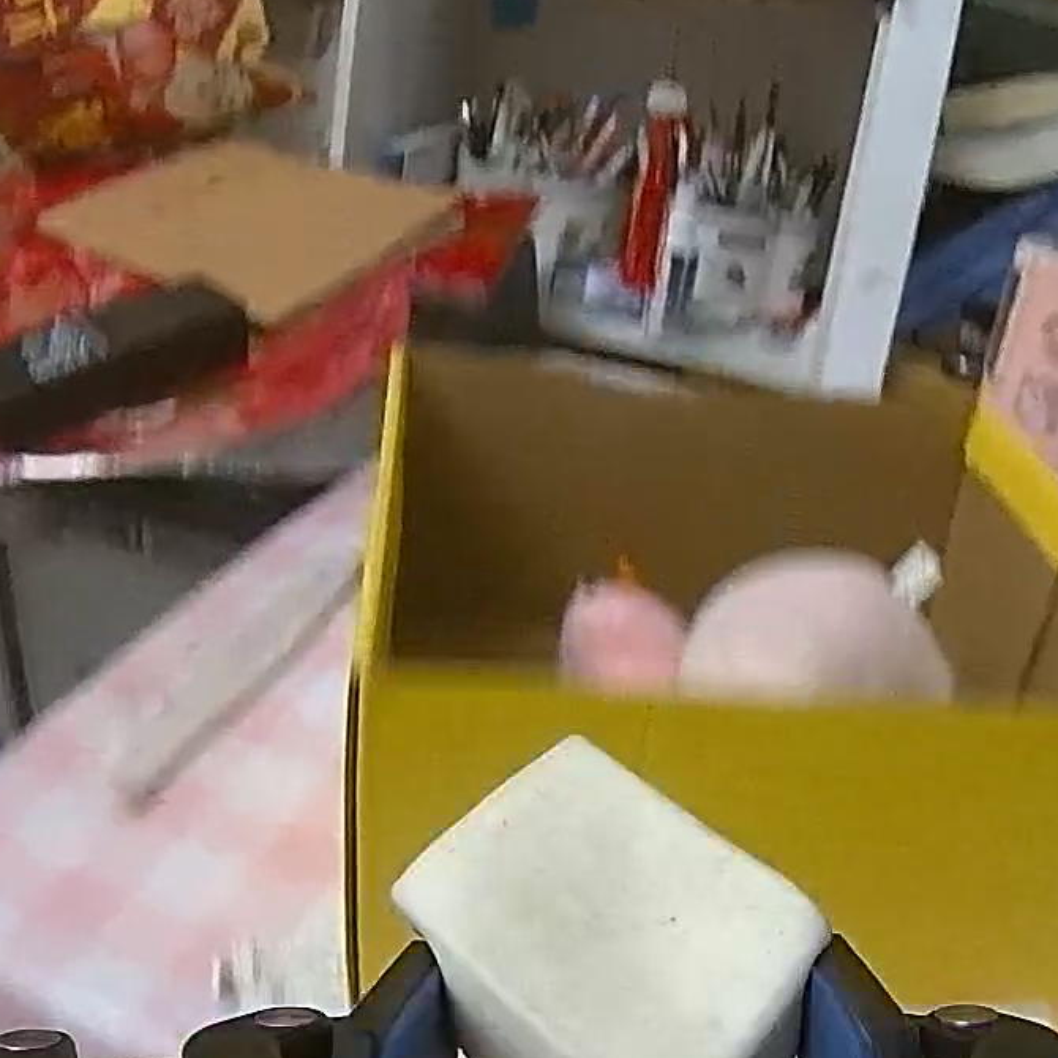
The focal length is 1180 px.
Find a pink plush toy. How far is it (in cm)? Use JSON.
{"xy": [793, 626], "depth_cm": 34.9}
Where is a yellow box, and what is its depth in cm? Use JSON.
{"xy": [995, 847], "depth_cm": 28.6}
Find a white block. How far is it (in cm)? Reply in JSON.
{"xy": [627, 960], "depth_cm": 13.5}
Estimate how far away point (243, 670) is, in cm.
43.0
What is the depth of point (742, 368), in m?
0.82
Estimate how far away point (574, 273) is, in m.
0.86
